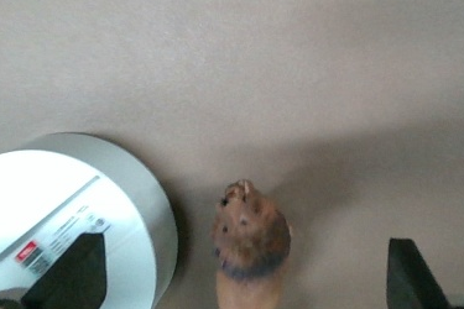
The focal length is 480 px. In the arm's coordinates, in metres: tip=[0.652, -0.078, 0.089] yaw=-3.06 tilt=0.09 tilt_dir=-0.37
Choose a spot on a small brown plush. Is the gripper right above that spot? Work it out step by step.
Small brown plush: at (250, 232)
Where the gripper would land: (255, 239)
Error right in the image: about -0.002 m
Error up in the image: about 0.003 m
Image right, in the arm's axes = (cos(yaw), sin(yaw)) = (cos(-3.06), sin(-3.06)) = (-0.997, -0.082)
Image up, in the arm's axes = (-sin(yaw), cos(yaw)) = (0.082, -0.997)
Move = error right * image right + error up * image up = -0.002 * (-0.997, -0.082) + 0.003 * (0.082, -0.997) = (0.002, -0.003) m
New position = tip + move = (0.652, -0.078) + (0.002, -0.003) = (0.654, -0.081) m
Distance to move = sqrt(0.002^2 + (-0.003)^2) = 0.004 m
Lined up (within 0.02 m)? 0.004 < 0.02, so yes
